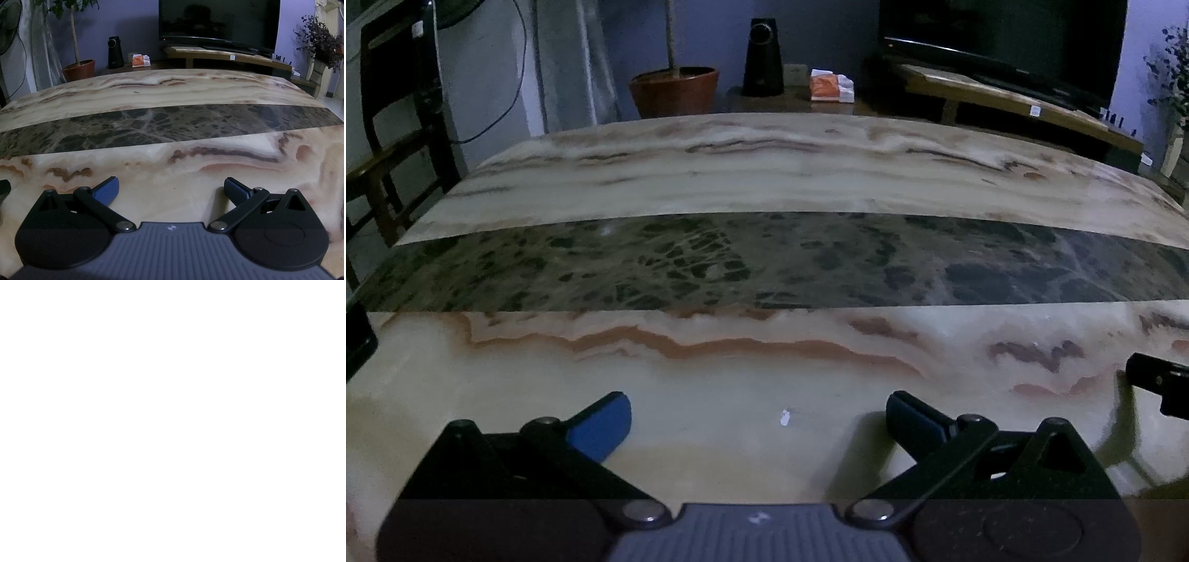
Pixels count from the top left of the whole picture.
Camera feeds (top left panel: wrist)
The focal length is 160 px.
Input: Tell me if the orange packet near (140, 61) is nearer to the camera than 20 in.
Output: No.
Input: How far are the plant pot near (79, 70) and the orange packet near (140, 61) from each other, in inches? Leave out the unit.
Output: 16.9
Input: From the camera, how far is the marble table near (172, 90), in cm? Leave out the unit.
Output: 35.3
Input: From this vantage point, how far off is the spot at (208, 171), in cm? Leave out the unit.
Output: 17.3
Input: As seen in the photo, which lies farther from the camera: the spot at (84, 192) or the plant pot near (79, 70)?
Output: plant pot near (79, 70)
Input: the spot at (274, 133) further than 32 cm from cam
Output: No.
